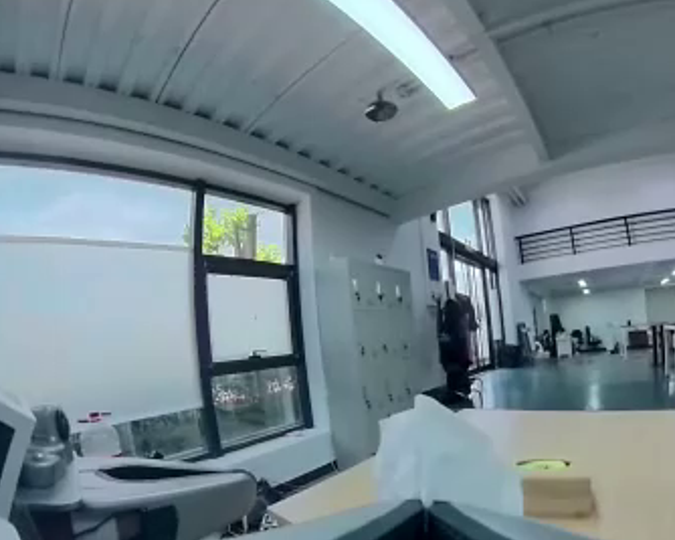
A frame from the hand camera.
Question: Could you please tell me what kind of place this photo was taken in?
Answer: It is a bright, spacious indoor room that looks like an office or workshop.

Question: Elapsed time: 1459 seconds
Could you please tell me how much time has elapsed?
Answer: 1459 seconds

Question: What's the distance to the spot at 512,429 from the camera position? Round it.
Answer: 0.8 meters

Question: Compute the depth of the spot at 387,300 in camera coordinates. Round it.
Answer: 2.7 meters

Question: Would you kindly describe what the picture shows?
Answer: A wide-angle view shows a large room with a pale table and white tissue in the foreground, tall windows on the left, grey lockers by the wall, and a railed upper level in the background.

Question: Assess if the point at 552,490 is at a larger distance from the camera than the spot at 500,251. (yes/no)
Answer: no

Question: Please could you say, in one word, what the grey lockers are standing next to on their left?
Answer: Window

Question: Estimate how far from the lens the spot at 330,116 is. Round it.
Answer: 2.4 meters

